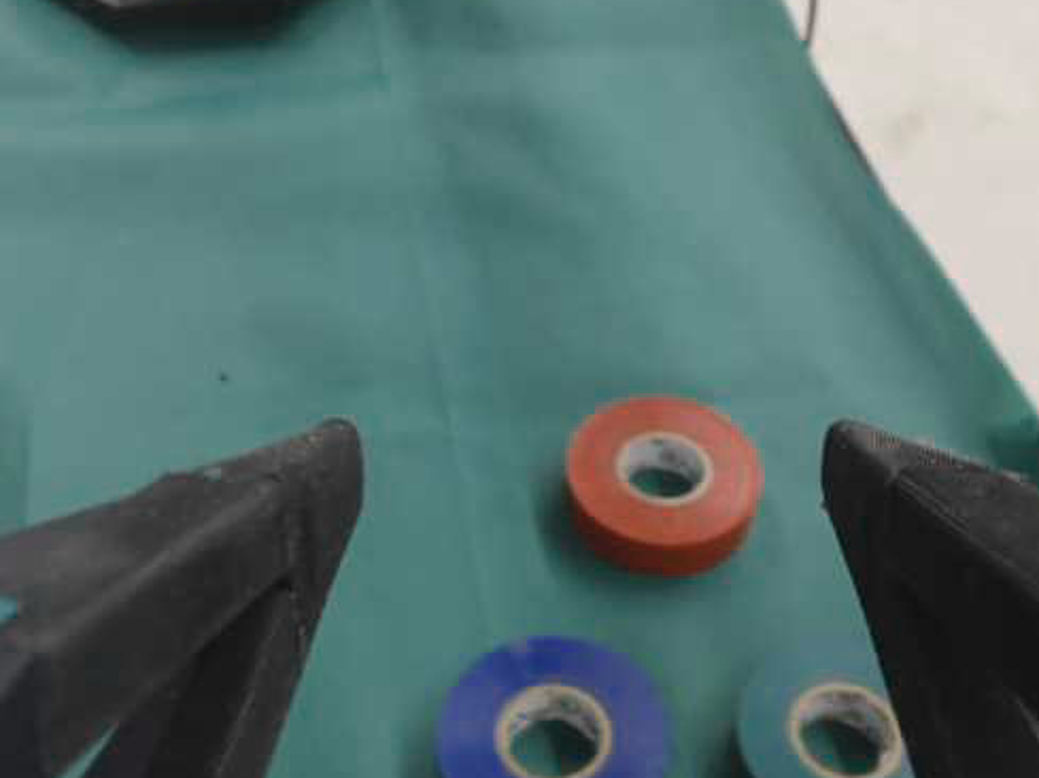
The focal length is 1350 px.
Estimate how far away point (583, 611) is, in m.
0.486
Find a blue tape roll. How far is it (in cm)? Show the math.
Pixel: (525, 681)
Opposite edges: (436, 746), (668, 746)
Span in pixels = 668 − 436 = 232 px
Actual span ≈ 7.3 cm
Depth = focal length × actual span ÷ span in pixels = 1350 × 7.3 ÷ 232 = 42.5 cm
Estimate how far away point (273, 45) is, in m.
0.718
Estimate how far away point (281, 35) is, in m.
0.725
